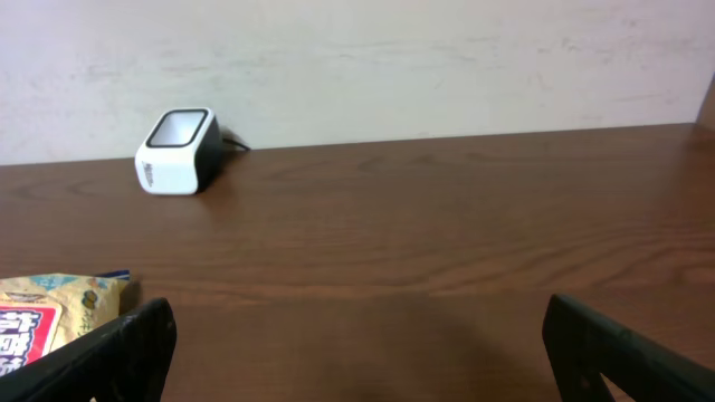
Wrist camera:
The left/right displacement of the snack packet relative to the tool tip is twenty-one centimetres left.
